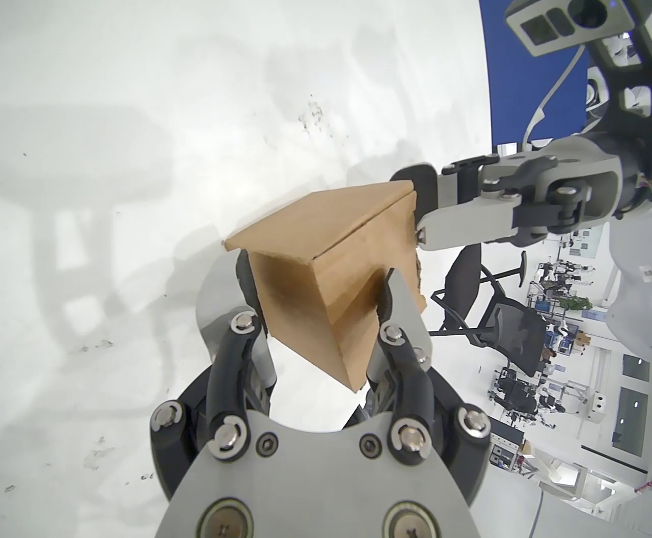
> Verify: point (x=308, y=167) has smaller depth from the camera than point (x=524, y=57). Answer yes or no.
Yes
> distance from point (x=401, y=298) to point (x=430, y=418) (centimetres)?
5.2
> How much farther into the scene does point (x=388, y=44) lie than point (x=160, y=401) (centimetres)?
7.3
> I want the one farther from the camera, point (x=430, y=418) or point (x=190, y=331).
point (x=190, y=331)
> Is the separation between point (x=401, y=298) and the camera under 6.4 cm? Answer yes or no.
No
